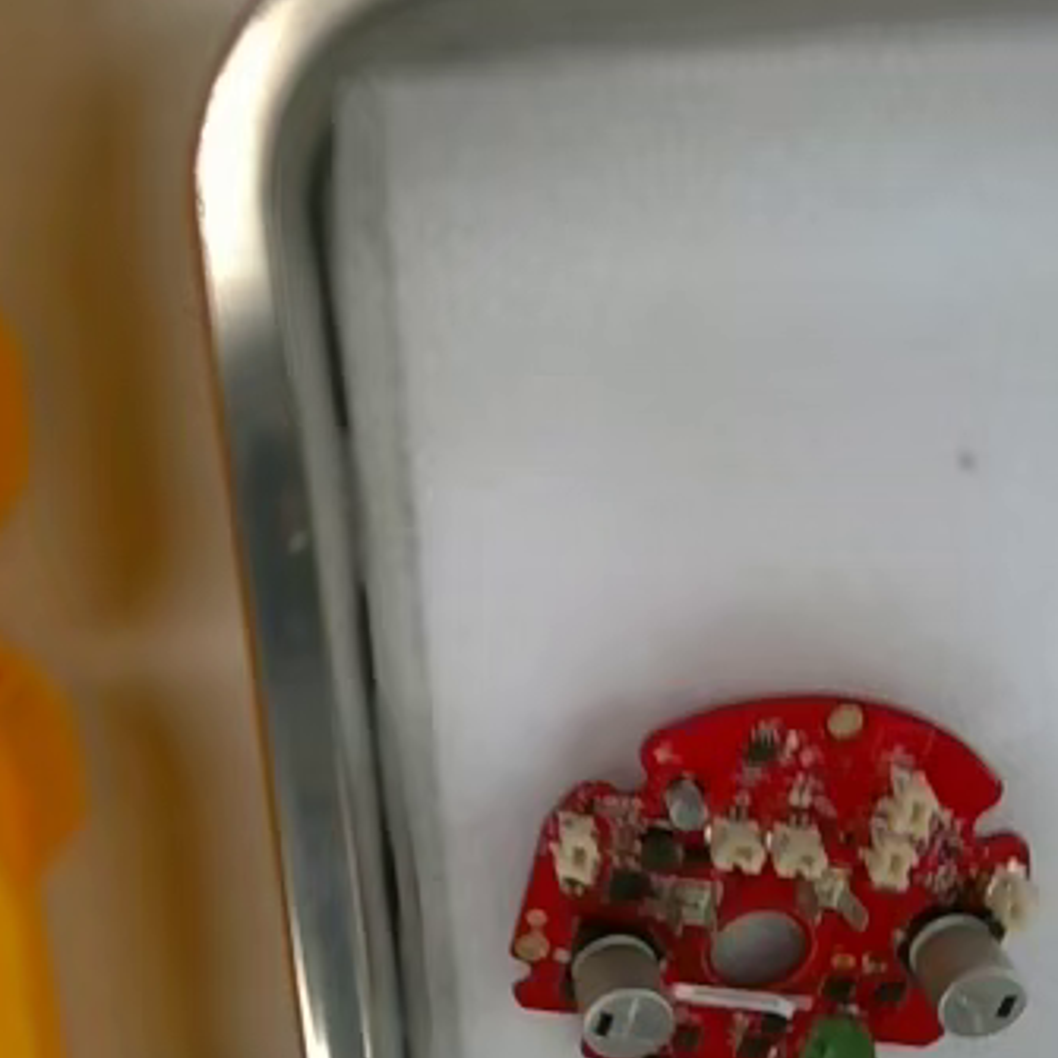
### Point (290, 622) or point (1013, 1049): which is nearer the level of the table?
It's point (1013, 1049).

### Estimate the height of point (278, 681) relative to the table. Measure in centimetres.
Its height is 2.8 cm.

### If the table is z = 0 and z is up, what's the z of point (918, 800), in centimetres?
It's 1.7 cm up.

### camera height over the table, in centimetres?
The camera is at 20.8 cm.

